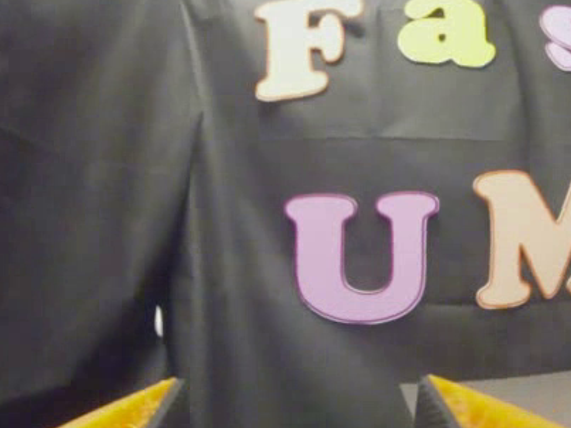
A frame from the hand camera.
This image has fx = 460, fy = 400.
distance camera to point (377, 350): 70.0 centimetres
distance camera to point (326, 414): 67.8 centimetres
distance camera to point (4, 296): 49.0 centimetres
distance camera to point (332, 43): 85.0 centimetres
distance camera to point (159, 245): 76.0 centimetres
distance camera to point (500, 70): 79.4 centimetres
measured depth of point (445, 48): 82.0 centimetres
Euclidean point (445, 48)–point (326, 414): 79.4 centimetres
